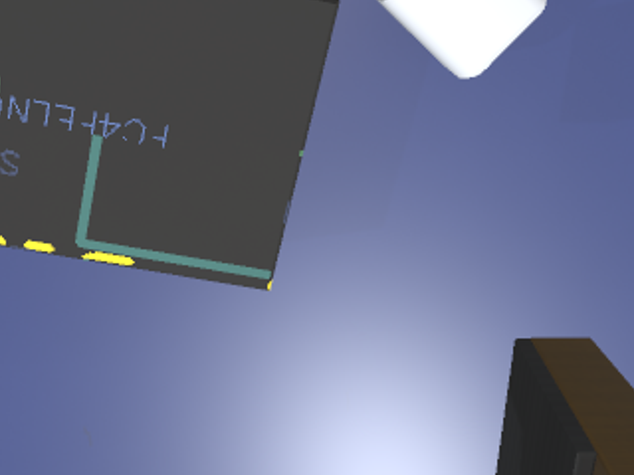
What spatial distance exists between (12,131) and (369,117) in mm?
76

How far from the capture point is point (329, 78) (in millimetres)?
191

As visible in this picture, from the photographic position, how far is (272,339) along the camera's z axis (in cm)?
21.4

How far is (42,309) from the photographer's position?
0.667ft

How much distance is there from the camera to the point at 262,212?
0.573 ft

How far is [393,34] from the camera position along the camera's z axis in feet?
0.620

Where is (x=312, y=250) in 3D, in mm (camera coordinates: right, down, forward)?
(-1, 3, 206)

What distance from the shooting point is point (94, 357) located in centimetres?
21.0

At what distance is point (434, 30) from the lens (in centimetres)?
17.0

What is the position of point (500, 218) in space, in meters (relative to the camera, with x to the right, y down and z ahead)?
(0.042, -0.004, 0.209)

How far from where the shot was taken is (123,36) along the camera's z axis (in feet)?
0.518
